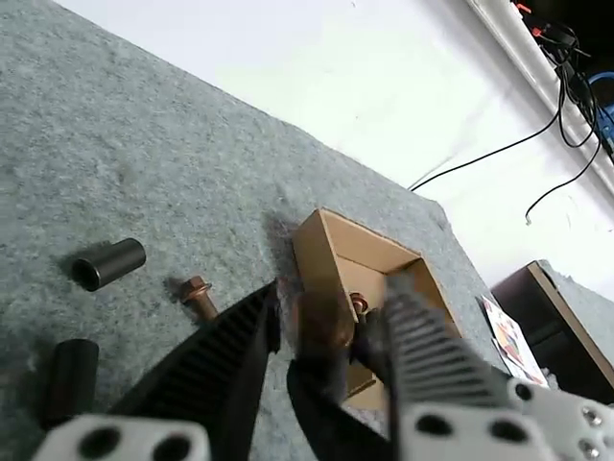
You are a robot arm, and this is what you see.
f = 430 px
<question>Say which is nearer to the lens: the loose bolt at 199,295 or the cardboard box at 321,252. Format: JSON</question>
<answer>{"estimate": "loose bolt"}</answer>
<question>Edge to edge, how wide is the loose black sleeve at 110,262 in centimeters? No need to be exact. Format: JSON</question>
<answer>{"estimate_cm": 2}</answer>
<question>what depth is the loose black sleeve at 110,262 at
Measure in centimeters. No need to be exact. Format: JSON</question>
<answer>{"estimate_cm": 22}</answer>
